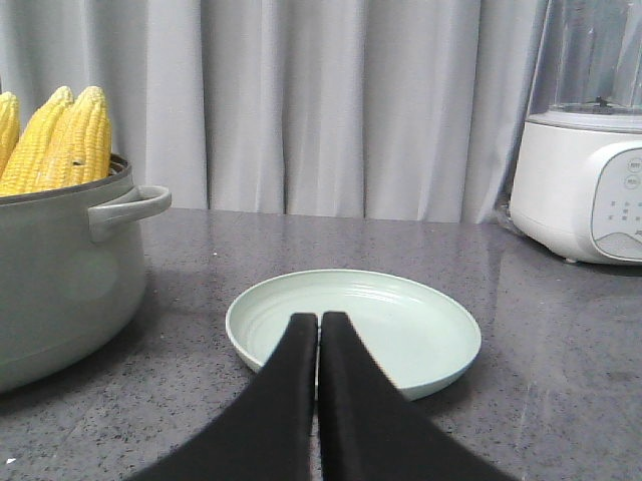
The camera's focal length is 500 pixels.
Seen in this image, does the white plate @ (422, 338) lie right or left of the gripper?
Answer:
right
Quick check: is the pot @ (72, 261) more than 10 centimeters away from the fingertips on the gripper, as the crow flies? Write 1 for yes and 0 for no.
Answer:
1
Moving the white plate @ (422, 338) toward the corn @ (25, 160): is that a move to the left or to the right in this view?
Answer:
left
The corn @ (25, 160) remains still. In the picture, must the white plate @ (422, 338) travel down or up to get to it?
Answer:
up
